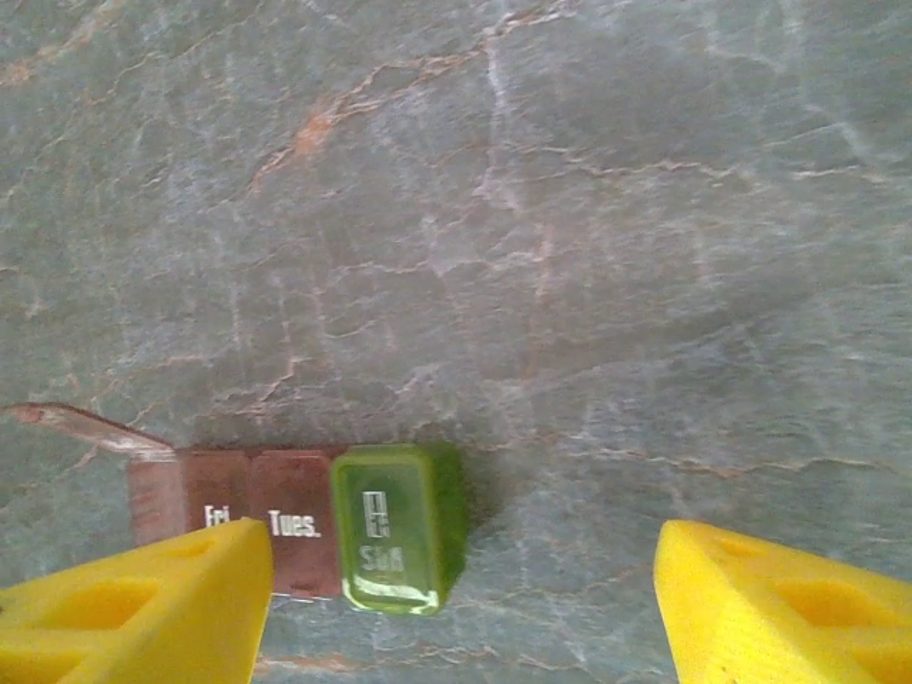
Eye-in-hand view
Question: How wide is the green container lid where the fingers would close on it? Roughly is fine.
Answer: 3cm.

Question: How far is the green container lid from me, looking through this camera?
A: 25cm
B: 44cm
C: 8cm
D: 14cm
Answer: D

